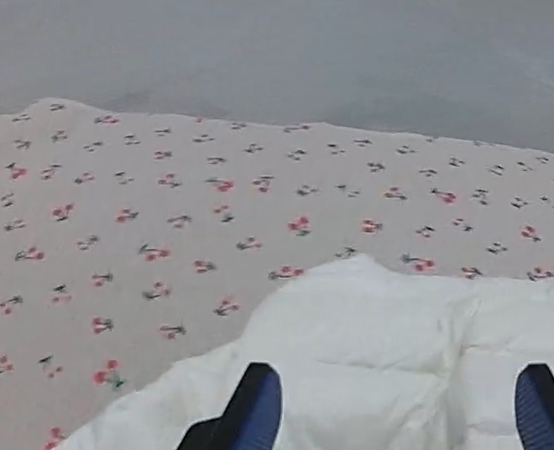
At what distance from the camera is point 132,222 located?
30.6 centimetres

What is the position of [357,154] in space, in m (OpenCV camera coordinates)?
(0.058, -0.052, 0.373)

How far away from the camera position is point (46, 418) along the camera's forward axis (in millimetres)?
206

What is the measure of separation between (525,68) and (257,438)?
0.57 metres

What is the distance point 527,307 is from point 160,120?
0.30 metres

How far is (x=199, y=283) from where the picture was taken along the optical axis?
274 mm

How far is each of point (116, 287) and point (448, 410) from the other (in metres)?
0.18

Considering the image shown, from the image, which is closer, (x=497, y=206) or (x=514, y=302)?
(x=514, y=302)

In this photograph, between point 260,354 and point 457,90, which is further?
point 457,90

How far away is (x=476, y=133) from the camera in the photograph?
16.18 inches

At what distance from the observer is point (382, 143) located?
38.6cm

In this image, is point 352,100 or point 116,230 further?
point 352,100

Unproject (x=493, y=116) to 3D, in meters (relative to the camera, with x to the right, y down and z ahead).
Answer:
(0.196, -0.103, 0.439)

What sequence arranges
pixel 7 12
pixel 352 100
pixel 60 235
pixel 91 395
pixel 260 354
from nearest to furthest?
pixel 260 354, pixel 91 395, pixel 60 235, pixel 352 100, pixel 7 12

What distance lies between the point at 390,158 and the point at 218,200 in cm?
13.3

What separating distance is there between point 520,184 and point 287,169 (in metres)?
0.17

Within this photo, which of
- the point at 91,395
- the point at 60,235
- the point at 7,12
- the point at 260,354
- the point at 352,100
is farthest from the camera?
the point at 7,12

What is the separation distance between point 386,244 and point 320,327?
132 mm

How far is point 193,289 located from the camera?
0.27 metres

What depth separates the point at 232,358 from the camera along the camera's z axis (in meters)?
0.19

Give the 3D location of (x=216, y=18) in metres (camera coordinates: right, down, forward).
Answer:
(-0.078, -0.238, 0.569)

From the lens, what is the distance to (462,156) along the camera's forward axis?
38.1 cm

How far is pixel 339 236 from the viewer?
30.7cm
